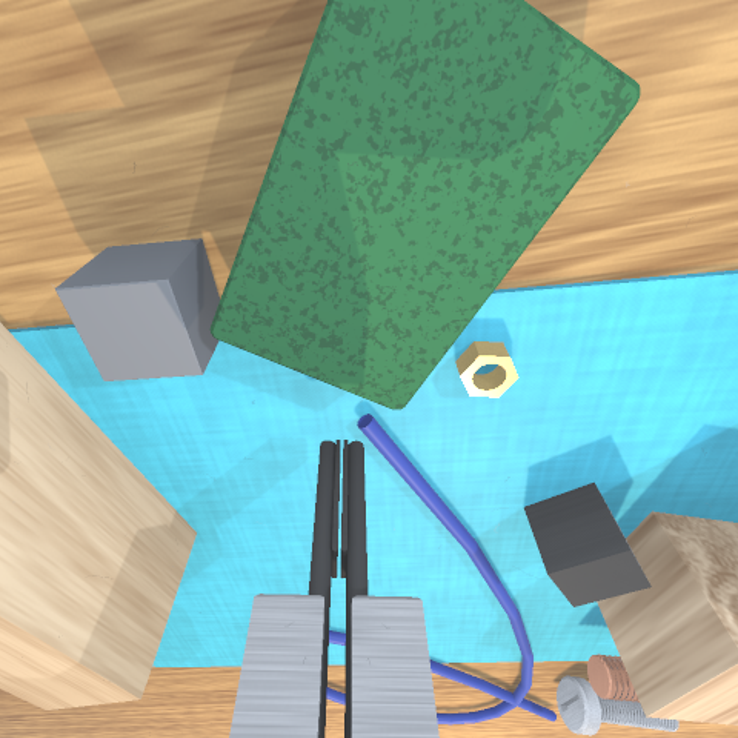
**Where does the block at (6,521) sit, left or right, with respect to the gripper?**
left

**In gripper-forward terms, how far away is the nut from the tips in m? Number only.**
0.017

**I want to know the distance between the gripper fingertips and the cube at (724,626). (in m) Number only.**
0.146

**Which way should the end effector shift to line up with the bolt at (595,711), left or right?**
right

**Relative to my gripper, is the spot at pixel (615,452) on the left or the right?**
right

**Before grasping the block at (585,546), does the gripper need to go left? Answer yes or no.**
no

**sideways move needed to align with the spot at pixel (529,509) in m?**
right: 0.079

